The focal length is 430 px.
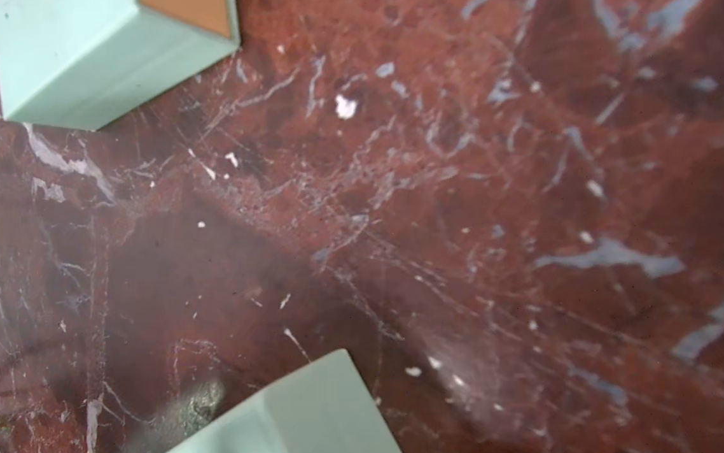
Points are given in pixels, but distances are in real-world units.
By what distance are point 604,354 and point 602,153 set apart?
36 mm

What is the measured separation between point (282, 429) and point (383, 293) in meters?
0.041

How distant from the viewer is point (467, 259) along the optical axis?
0.339ft

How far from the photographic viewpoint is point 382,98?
112mm

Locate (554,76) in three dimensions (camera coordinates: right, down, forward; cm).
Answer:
(3.6, -2.6, 9.5)

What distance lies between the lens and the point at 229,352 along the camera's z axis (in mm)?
141

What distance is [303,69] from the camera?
0.400 ft

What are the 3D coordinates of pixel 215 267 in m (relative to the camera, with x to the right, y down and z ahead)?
(-0.051, 0.013, 0.142)

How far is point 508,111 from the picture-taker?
0.324ft

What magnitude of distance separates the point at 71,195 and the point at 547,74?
197mm

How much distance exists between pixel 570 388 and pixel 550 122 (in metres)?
0.050

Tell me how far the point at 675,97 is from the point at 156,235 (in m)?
0.151

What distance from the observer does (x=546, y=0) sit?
9.5 cm

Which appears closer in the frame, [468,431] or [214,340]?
[468,431]

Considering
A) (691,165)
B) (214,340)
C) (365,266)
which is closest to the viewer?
(691,165)

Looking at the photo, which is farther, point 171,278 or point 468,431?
point 171,278

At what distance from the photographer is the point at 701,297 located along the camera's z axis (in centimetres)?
8.6

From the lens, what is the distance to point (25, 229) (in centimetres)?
21.5

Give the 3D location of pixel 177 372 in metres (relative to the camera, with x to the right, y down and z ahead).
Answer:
(-0.073, 0.054, 0.155)

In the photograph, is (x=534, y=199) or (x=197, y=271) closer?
(x=534, y=199)

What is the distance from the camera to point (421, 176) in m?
0.108

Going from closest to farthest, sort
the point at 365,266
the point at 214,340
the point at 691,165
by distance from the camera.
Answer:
the point at 691,165
the point at 365,266
the point at 214,340

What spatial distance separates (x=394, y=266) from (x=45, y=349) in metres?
0.220
